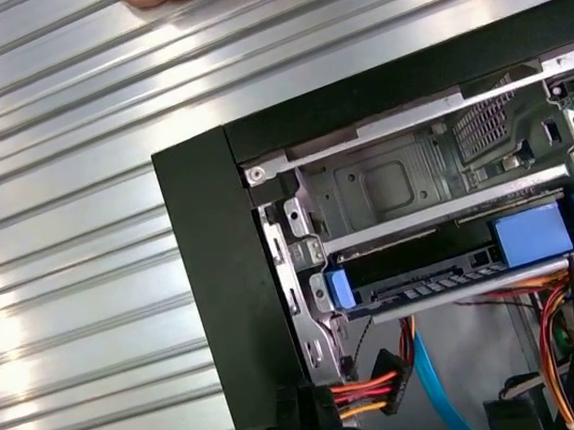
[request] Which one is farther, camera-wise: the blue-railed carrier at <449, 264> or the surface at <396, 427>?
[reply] The surface at <396, 427>
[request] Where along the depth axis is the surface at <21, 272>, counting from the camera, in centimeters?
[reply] Roughly 37.8 cm
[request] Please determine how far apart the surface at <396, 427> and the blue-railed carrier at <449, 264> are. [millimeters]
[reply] Roughly 205 mm
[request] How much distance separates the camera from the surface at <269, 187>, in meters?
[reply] Roughly 0.179 m
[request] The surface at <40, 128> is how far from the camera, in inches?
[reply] Roughly 15.0 in
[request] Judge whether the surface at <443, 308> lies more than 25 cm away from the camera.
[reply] Yes
